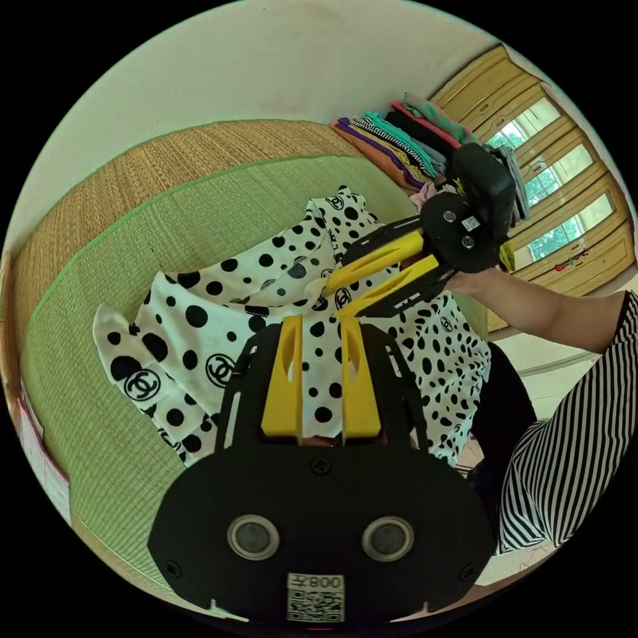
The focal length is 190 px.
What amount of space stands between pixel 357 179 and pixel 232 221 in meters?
0.41

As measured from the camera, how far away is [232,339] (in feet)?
0.63

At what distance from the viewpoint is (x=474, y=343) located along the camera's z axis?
41.8 cm

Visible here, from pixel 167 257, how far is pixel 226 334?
13.8 cm

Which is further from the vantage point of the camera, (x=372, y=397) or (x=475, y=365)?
(x=475, y=365)

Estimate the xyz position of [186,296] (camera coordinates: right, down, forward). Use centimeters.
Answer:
(-14.4, -3.0, 16.5)

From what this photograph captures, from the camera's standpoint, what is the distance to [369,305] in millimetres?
154

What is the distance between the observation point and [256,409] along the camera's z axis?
0.07 m

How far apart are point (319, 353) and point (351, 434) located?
0.18 meters

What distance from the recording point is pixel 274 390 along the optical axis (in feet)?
0.25

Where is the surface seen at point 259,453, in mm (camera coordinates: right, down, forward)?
(-20, 41, 49)

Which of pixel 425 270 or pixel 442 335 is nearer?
pixel 425 270

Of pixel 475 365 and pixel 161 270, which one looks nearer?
pixel 161 270

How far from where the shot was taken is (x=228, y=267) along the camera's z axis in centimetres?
21.1

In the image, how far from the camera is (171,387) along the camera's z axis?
14.2 centimetres

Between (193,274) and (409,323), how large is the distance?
351 millimetres

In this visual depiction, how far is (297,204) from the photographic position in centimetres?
30.2

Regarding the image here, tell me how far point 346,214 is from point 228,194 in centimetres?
22.4

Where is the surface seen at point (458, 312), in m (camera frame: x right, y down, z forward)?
(0.363, -0.034, 0.420)

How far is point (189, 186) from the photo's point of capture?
215 millimetres

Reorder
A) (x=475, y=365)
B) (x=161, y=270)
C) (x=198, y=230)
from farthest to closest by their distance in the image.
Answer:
(x=475, y=365), (x=198, y=230), (x=161, y=270)

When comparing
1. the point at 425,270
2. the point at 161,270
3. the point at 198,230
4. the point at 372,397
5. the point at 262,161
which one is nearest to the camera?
the point at 372,397

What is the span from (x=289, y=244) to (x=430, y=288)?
20.7cm
